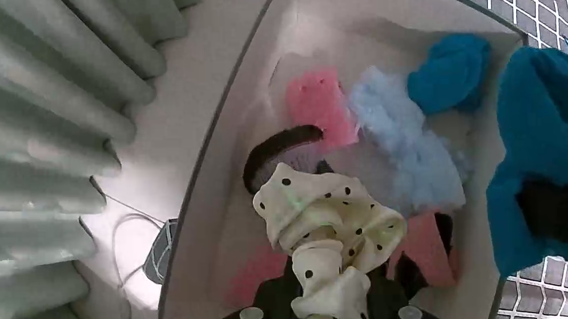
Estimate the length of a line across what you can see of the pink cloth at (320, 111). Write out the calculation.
Real span ~ 4.7 cm
Endpoints: (292, 121), (346, 102)
Span in the image = sqrt((346 - 292)**2 + (121 - 102)**2) = 57 px
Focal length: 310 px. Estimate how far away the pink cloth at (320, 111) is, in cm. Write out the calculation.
Distance from the camera = focal length * real span / span in the image = 310 * 4.7 / 57 = 25.6 cm
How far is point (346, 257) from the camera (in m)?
0.10
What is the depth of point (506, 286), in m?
0.26
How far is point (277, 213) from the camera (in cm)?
8.6
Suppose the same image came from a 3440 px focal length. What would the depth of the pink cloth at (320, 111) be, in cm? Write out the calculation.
Distance from the camera = focal length * real span / span in the image = 3440 * 4.7 / 57 = 283.6 cm
